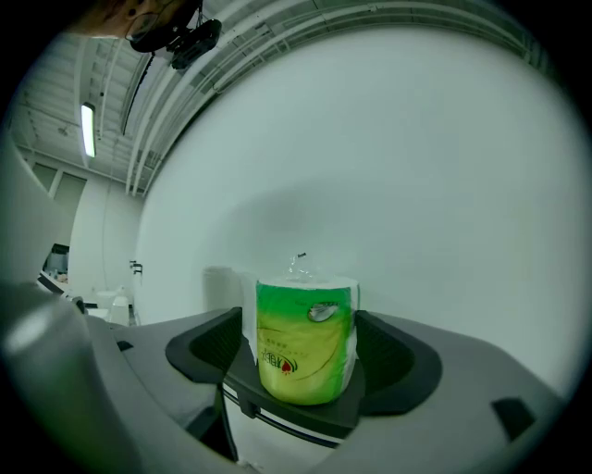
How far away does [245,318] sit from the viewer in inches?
7.78

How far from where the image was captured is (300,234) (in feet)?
0.585

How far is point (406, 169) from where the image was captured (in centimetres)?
12.4

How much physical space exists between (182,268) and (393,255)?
50.1cm

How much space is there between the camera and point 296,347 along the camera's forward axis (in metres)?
0.080

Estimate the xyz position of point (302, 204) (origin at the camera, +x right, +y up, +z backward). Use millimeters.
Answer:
(8, 46, -182)

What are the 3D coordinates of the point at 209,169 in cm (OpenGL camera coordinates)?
(-25.9, 20.4, -35.2)

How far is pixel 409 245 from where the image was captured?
11.9 cm

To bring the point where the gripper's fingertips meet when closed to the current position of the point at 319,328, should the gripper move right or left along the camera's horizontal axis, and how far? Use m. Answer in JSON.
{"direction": "right", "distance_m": 0.022}

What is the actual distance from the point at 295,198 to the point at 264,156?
0.125 meters

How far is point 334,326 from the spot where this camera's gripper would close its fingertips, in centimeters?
4.1

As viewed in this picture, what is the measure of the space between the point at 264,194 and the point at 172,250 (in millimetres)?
456

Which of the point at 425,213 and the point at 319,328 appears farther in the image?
the point at 425,213

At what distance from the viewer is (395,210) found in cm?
12.8

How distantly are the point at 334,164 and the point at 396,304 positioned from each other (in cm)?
18.0

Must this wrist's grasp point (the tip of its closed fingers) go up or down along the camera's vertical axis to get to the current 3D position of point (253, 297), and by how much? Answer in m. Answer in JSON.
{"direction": "down", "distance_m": 0.036}

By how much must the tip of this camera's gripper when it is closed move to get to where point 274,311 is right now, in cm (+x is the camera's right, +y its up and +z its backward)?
(-1.1, -0.7, 0.0)

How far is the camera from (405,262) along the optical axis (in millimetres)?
119

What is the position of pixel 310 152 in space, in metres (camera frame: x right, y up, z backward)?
(0.020, 0.128, -0.189)

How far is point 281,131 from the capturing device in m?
0.229

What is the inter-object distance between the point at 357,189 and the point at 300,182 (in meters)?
0.080

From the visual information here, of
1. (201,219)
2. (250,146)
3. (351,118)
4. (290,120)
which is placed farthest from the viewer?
(201,219)

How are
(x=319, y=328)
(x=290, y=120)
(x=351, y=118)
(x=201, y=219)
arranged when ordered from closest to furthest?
(x=319, y=328)
(x=351, y=118)
(x=290, y=120)
(x=201, y=219)

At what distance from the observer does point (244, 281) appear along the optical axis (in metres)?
0.212

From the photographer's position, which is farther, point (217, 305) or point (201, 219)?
point (201, 219)

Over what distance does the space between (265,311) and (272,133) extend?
0.997ft

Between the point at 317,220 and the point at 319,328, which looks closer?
the point at 319,328
